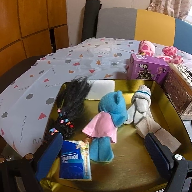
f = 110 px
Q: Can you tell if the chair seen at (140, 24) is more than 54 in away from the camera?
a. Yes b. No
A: b. No
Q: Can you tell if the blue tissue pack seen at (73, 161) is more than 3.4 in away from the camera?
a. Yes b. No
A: a. Yes
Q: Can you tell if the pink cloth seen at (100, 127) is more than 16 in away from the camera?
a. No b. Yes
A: a. No
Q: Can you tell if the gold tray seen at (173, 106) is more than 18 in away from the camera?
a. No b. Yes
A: a. No
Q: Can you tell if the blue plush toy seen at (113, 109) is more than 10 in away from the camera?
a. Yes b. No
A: b. No
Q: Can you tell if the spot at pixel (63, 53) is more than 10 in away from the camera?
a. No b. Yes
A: b. Yes
